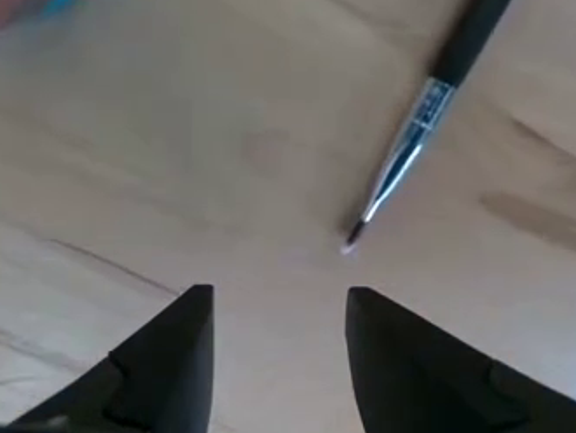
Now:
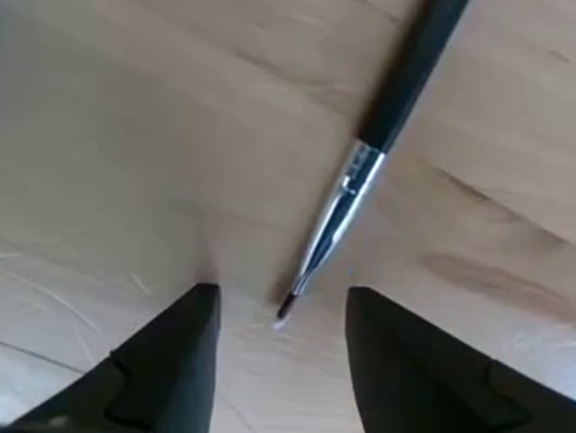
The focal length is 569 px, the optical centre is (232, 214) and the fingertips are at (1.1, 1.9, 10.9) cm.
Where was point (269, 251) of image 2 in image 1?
[341, 182]
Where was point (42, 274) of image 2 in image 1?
[146, 198]
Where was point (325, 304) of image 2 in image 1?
[391, 233]
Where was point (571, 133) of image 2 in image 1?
out of view
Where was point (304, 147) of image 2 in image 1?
[379, 84]
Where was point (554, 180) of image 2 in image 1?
out of view
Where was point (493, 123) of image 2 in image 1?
[556, 68]
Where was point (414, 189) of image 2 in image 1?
[479, 127]
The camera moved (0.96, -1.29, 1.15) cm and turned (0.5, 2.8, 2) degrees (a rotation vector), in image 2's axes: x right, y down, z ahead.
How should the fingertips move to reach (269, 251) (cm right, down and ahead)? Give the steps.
In image 1: (341, 182)
Lens distortion: small
With the camera's turn undone = (341, 182) rotated by (-0.5, -2.8, -2) degrees = (311, 184)
Parallax in y = 184 − 251 = -67 px
Pixels from centre = 184 − 214 = -30 px
Depth = (focal length × move down − pixels from centre × move ahead) / parallax = (569 × (-1.29) − (-30) × 1.15) / (-67) = (-734.01 − (-34.5)) / (-67) = -699.51 / (-67) = 10.4 cm
Right of the camera = (x − centre x) × depth / focal length = (269 − 232) × 10.4 / 569 = 0.7 cm
Down from the camera = (y − centre y) × depth / focal length = (251 − 214) × 10.4 / 569 = 0.7 cm
Offset = (right, down, depth) − fingertips = (0.7, 0.7, 10.4) − (1.1, 1.9, 10.9) = (-0.4, -1.2, -0.5) cm
If I closed now, would that point be between the fingertips? maybe
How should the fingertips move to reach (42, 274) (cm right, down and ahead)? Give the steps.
In image 1: (146, 198)
Lens distortion: small
With the camera's turn undone = (146, 198) rotated by (-0.5, -2.8, -2) degrees = (117, 206)
Parallax in x = 117 − 42 = 75 px
Pixels from centre = 117 − 232 = -115 px
Depth = (focal length × move right − pixels from centre × move ahead) / parallax = (569 × 0.96 − (-115) × 1.15) / 75 = (546.24 − (-132.25)) / 75 = 678.49 / 75 = 9.0 cm
Right of the camera = (x − centre x) × depth / focal length = (42 − 232) × 9.0 / 569 = -3.0 cm
Down from the camera = (y − centre y) × depth / focal length = (274 − 214) × 9.0 / 569 = 0.9 cm
Offset = (right, down, depth) − fingertips = (-3.0, 0.9, 9.0) − (1.1, 1.9, 10.9) = (-4.1, -1.0, -1.9) cm
If I closed now, would that point be between the fingertips? maybe
